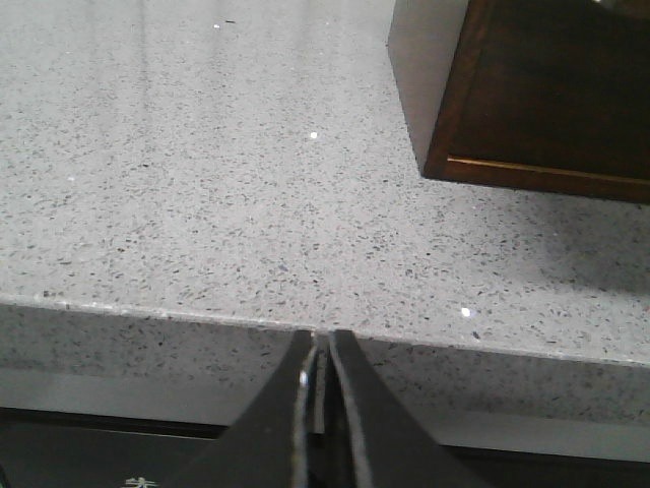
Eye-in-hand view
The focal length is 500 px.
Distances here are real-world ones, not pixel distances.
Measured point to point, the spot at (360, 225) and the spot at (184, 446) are 4.8 inches apart.
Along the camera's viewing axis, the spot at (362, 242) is 9.1 inches out.
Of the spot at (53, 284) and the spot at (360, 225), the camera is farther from the spot at (360, 225).
